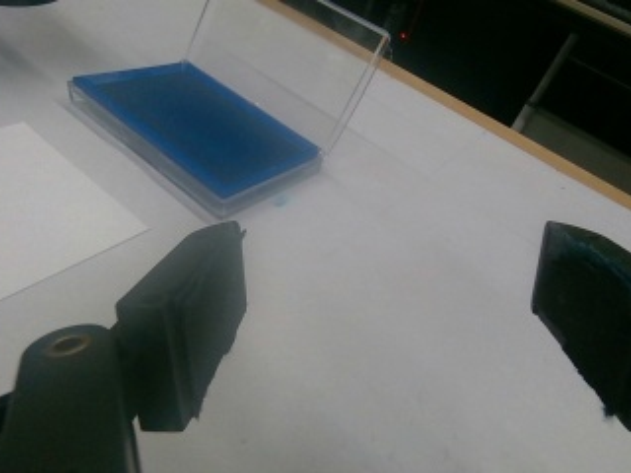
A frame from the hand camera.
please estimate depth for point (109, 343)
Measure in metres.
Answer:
about 0.064 m
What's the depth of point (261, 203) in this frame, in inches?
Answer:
about 9.9 in
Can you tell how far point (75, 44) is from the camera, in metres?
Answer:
about 0.335 m
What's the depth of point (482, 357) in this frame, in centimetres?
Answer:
about 20.4 cm
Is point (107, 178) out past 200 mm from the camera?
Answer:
yes
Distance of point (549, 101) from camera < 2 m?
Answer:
yes
